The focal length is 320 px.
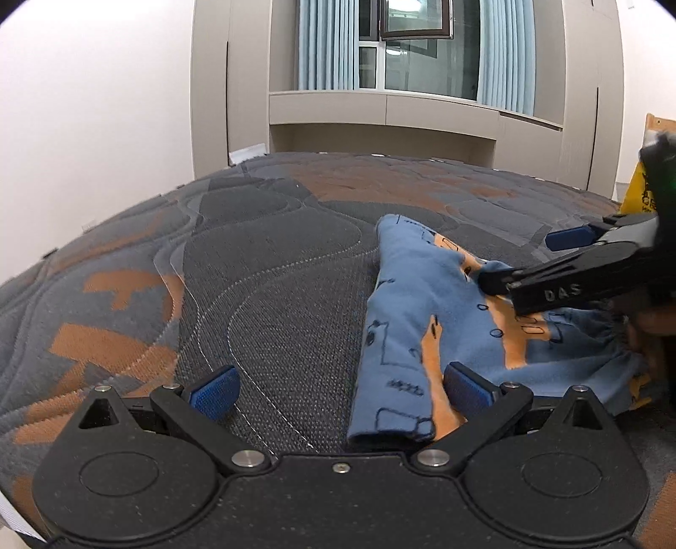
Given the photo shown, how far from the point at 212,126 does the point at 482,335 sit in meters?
2.083

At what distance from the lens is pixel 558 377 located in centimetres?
14.0

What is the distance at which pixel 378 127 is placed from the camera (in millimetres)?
1931

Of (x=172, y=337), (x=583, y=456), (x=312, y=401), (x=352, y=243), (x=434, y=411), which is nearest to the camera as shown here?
(x=583, y=456)

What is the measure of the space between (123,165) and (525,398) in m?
1.782

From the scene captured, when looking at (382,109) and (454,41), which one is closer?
(382,109)

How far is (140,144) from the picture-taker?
1310 millimetres

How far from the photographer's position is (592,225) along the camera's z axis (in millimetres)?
204

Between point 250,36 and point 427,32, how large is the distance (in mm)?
1190

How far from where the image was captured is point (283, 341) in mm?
204

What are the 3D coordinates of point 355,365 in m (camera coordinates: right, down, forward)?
(0.008, 0.044, 0.183)

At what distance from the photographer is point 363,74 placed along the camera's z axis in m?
2.014

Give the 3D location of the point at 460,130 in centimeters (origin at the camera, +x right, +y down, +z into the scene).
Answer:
(68.6, -94.3, 158.5)

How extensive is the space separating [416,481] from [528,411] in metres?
0.051

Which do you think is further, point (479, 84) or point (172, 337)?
point (479, 84)

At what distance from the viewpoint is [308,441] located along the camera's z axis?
0.138m

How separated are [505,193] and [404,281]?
74.1 centimetres

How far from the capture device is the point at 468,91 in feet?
6.880

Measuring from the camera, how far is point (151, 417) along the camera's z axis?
8.1cm

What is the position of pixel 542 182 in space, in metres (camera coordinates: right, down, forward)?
(0.897, -0.491, 1.152)

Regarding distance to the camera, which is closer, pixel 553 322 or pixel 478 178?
pixel 553 322

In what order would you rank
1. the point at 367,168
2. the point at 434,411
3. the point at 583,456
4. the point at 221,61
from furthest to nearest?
the point at 221,61 > the point at 367,168 > the point at 434,411 > the point at 583,456

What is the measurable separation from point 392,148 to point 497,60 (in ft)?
3.654
